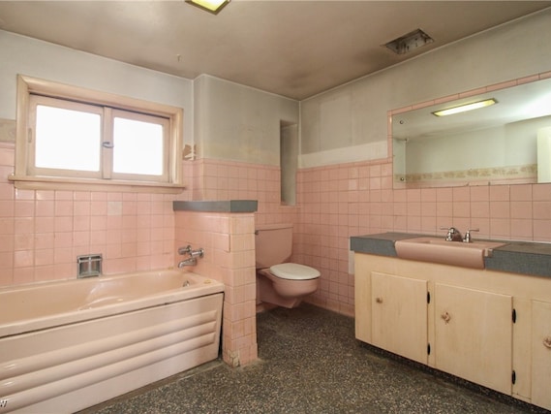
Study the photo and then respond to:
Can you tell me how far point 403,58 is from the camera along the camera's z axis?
7.68 feet

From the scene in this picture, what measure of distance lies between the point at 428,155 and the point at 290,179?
144 cm

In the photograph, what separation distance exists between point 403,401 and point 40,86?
120 inches

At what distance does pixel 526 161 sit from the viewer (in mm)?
1882

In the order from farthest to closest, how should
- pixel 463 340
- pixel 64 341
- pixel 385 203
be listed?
pixel 385 203 > pixel 463 340 > pixel 64 341

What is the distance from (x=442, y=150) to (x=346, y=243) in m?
1.13

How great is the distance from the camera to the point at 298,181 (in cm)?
326

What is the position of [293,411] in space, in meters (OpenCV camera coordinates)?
(0.09, 1.04, 1.45)

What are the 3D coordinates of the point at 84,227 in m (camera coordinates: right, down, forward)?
(-1.46, 0.16, 2.11)

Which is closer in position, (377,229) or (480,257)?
(480,257)

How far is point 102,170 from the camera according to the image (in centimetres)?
225

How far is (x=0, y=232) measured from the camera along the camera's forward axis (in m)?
1.81

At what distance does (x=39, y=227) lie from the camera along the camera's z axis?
194 cm

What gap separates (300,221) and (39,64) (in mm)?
2628

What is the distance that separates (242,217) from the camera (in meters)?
1.86

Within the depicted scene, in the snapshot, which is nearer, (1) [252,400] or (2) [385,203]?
(1) [252,400]

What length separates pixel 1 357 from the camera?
1.23m

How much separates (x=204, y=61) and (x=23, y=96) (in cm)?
131

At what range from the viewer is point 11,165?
6.03 ft

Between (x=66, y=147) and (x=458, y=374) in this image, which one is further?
(x=66, y=147)

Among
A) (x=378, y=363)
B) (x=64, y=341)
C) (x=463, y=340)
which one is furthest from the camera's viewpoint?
(x=378, y=363)

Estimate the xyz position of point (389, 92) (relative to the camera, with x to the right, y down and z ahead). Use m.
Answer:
(0.98, -0.98, 2.50)

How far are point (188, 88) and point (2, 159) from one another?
1525 millimetres
